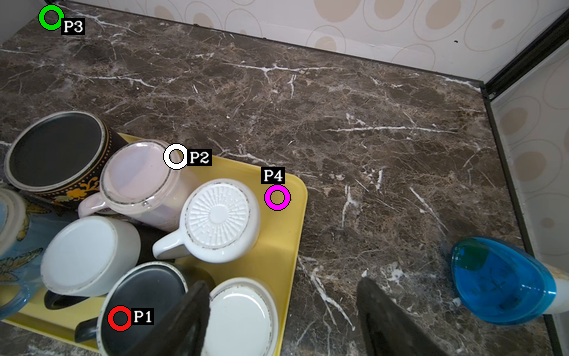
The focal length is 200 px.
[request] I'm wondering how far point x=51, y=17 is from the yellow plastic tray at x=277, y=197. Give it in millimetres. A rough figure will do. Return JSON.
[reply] {"value_mm": 729}
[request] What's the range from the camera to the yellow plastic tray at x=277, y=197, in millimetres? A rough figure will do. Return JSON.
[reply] {"value_mm": 329}
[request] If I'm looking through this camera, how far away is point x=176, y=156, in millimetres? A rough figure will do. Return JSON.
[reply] {"value_mm": 224}
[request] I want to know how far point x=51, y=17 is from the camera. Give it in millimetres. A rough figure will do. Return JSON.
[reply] {"value_mm": 503}
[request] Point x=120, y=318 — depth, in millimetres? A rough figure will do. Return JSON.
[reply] {"value_mm": 179}
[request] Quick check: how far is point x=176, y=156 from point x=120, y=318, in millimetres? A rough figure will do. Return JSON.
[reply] {"value_mm": 150}
